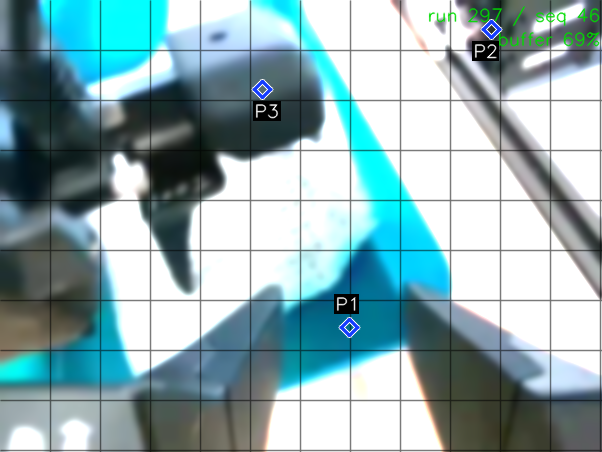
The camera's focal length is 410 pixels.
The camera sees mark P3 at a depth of 0.11 m.
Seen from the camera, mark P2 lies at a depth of 0.38 m.
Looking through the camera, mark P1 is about 0.18 m away.
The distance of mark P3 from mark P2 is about 0.36 m.
